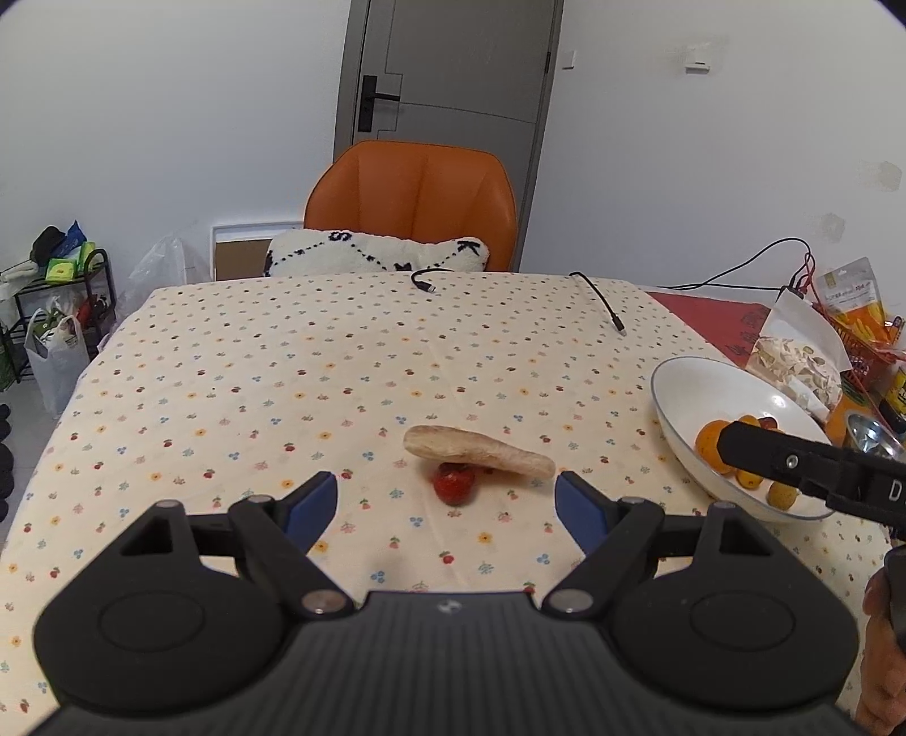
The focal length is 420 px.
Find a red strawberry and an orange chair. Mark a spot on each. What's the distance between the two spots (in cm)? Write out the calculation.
Red strawberry: at (453, 484), depth: about 23.2 cm
Orange chair: at (413, 197), depth: about 91.8 cm
Offset across the image: about 49.0 cm
Depth offset = 91.8 - 23.2 = 68.6 cm
Straight-line distance = sqrt(offset across the image^2 + depth offset^2) = sqrt(49.0^2 + 68.6^2) = 84.3 cm
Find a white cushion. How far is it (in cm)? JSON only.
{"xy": [374, 255], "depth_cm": 84.6}
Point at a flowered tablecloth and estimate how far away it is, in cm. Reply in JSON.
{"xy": [283, 361], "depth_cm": 34.1}
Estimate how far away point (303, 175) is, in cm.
146.3
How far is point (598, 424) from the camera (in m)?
0.321
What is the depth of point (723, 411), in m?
0.343
